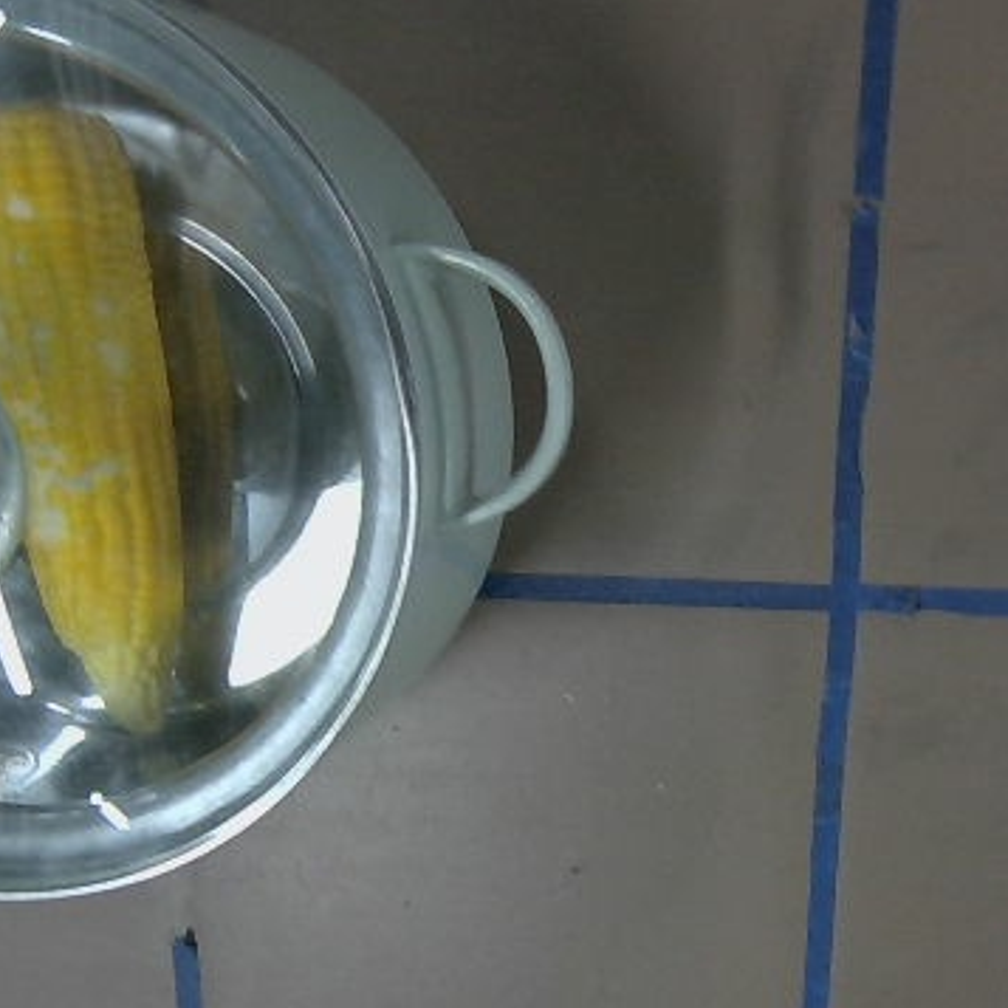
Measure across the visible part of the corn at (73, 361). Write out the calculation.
Real size: about 17.7 cm
Edges: (26, 110), (142, 731)
Size in the image = sqrt((142 - 26)^2 + (731 - 110)^2) = 632 px
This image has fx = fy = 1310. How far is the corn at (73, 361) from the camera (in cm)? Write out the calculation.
Distance = focal length * real size / size in the image = 1310 * 17.7 / 632 = 36.7 cm
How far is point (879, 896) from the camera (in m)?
0.486
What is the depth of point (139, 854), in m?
0.353
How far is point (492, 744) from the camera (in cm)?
48.0
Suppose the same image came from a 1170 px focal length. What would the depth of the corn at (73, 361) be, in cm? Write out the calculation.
Distance = focal length * real size / size in the image = 1170 * 17.7 / 632 = 32.8 cm
